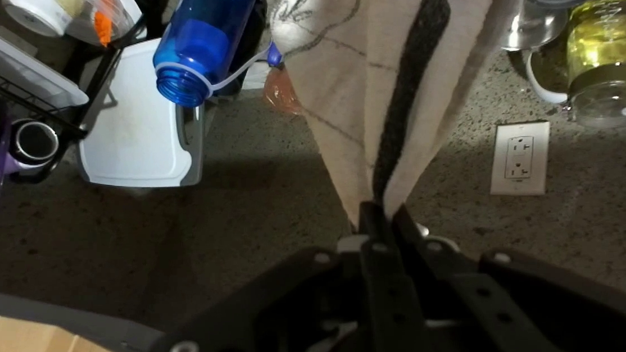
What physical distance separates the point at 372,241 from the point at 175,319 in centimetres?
79.2

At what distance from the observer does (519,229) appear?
0.546 meters

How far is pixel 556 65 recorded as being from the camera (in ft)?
1.824

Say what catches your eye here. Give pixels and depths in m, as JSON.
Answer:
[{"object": "towel", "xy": [359, 71], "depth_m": 0.162}]

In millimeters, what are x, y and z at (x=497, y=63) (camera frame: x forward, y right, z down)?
(680, 300, -183)

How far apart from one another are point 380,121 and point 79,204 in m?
0.809

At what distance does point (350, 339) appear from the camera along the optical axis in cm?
9.1

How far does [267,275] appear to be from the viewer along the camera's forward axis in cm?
11.1

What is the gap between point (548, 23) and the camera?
0.571m

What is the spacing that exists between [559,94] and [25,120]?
2.333 feet

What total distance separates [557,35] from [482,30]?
0.527m

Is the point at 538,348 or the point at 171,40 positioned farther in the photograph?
the point at 171,40

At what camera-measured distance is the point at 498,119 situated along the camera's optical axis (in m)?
0.632

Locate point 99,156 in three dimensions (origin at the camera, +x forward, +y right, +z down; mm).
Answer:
(742, -387, -34)

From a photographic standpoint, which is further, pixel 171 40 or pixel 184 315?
pixel 184 315

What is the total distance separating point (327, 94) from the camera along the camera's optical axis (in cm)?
16.6

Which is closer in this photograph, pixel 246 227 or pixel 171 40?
pixel 171 40

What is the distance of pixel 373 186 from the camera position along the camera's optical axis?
153mm
